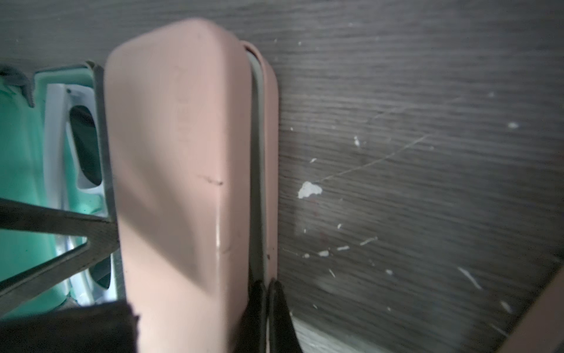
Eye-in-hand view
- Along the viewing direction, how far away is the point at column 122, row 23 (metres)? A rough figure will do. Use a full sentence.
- The camera sees the point at column 122, row 23 at a depth of 0.11 m.
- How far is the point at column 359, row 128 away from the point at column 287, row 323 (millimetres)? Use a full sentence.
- The distance from the point at column 359, row 128 to the point at column 287, row 323 is 70 mm.
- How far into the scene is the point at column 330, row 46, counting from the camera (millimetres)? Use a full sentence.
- The estimated depth of the point at column 330, row 46 from the camera is 74 mm.
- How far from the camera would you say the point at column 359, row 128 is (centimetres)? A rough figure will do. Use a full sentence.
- In camera coordinates, the point at column 359, row 128 has a depth of 7 cm.
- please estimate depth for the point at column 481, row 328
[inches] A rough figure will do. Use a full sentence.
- Looking through the camera, the point at column 481, row 328 is about 3 in away.
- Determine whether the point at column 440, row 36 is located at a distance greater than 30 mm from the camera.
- yes
